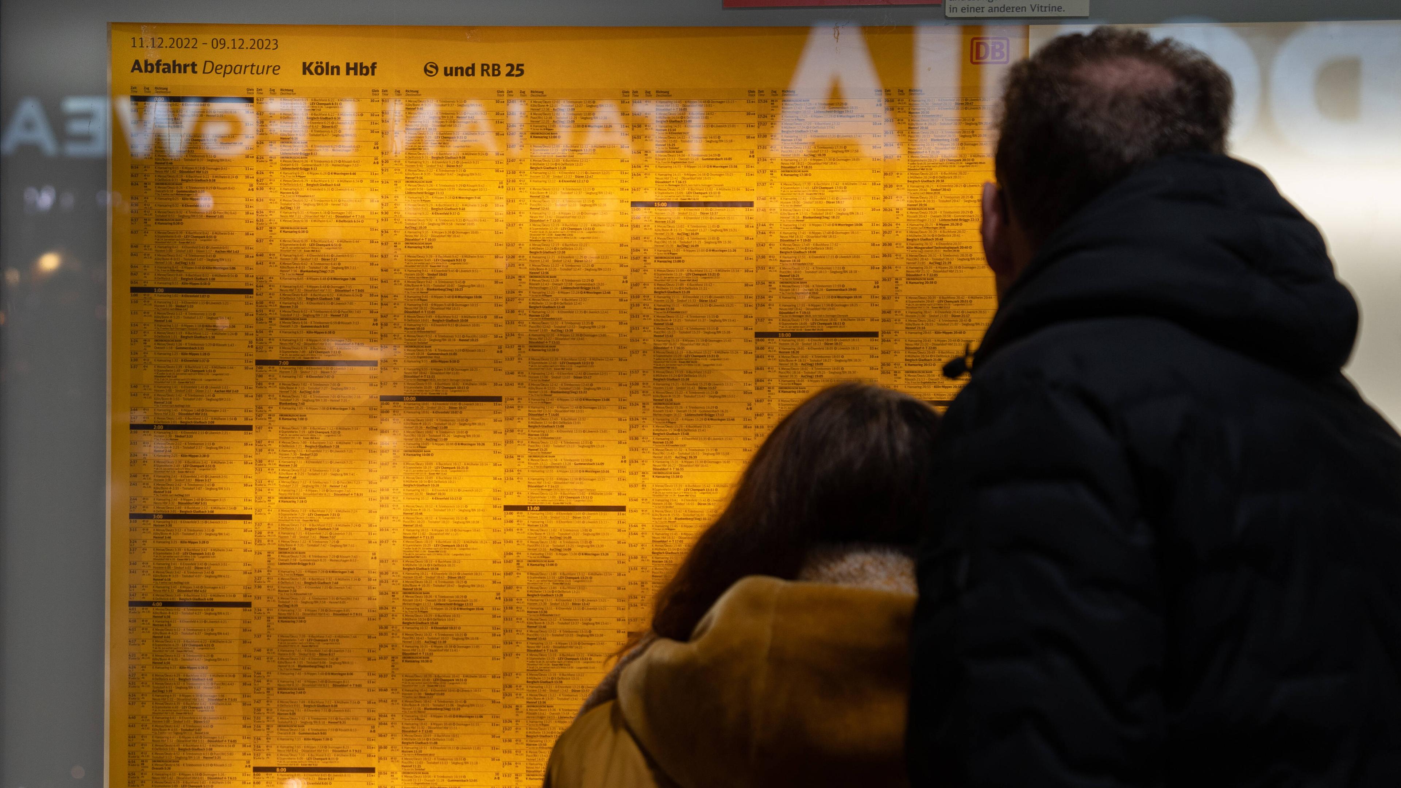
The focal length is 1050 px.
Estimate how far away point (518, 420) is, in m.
0.956
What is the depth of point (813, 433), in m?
0.561
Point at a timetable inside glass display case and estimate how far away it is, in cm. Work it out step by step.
Pixel: (488, 354)
Edge pixels: (110, 655), (1020, 31)
Size in pixels = sqrt((1020 - 110)^2 + (655 - 31)^2) = 1103 px
Real size ≈ 101.0 cm
Distance = focal length * real size / size in pixels = 1050 * 101.0 / 1103 = 96.1 cm
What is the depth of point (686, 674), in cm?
50.2
